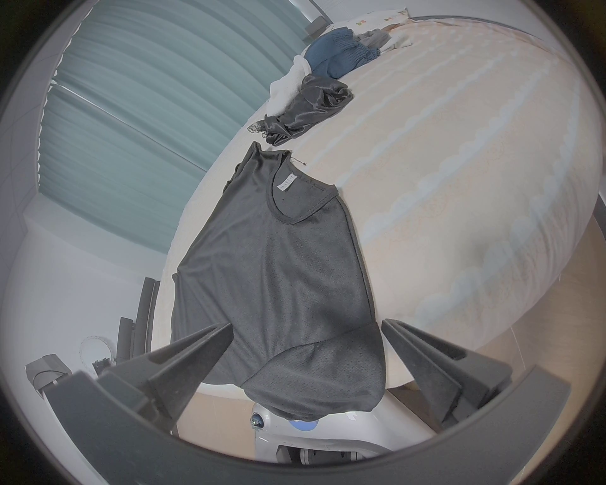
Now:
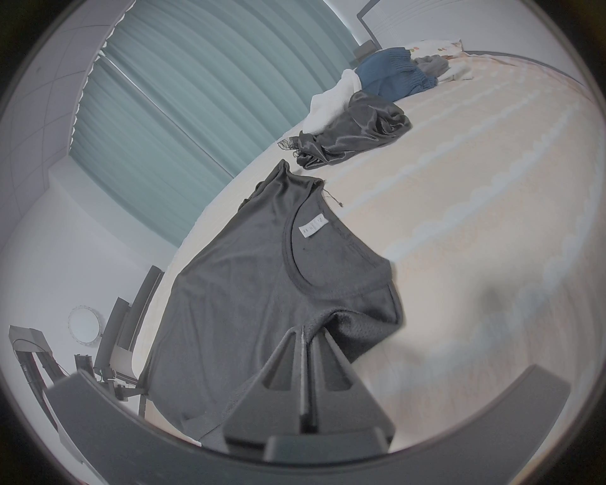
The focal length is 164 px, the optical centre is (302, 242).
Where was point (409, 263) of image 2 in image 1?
[349, 184]
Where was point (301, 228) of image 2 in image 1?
[279, 186]
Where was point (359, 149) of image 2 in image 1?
[314, 122]
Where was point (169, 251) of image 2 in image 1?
[159, 259]
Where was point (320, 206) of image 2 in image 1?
[290, 168]
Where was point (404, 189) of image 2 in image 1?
[345, 143]
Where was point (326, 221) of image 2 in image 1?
[295, 176]
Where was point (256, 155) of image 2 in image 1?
[225, 146]
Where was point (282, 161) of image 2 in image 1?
[254, 143]
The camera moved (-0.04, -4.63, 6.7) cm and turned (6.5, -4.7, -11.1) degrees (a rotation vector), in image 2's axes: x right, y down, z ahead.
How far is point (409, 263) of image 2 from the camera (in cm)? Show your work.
Same point in image 1: (349, 184)
Lens distortion: too large to triangulate
Estimated depth ≈ 10.1 cm
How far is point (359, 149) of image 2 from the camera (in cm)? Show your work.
Same point in image 1: (314, 122)
Lens distortion: too large to triangulate
Estimated depth ≈ 22.4 cm
